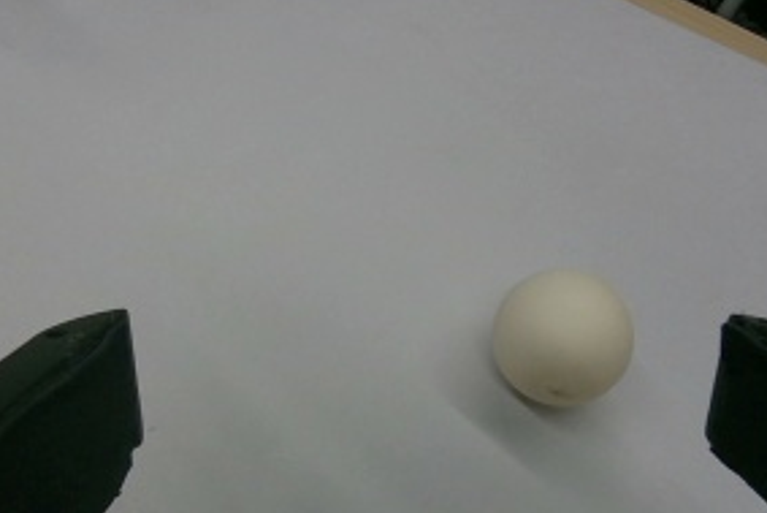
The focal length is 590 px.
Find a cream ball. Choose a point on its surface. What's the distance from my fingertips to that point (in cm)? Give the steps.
Where the fingertips would meet: pixel (419, 329), depth: about 11.2 cm
Cream ball: pixel (562, 337), depth: about 16.0 cm
Ahead = object depth - fingertip depth = 16.0 - 11.2 = 4.8 cm
Right of the fingertips: about 4.2 cm
Down from the fingertips: about 0.5 cm
Total distance = sqrt(ahead^2 + right^2 + down^2) = sqrt(4.8^2 + 4.2^2 + 0.5^2) = 6.4 cm
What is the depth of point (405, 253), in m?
0.212
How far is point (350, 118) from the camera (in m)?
0.253
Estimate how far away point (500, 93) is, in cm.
27.9
